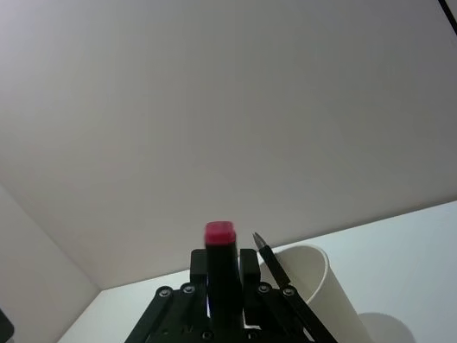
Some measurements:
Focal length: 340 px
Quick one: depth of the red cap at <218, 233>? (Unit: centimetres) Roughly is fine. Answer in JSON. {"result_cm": 15}
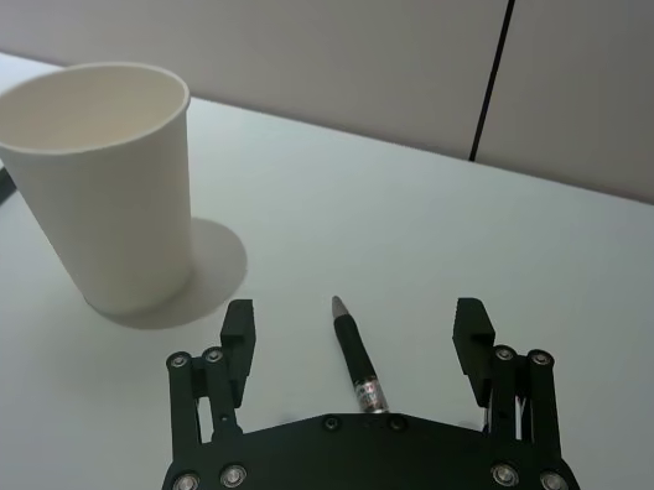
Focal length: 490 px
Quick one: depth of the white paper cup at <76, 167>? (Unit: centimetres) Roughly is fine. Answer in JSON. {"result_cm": 19}
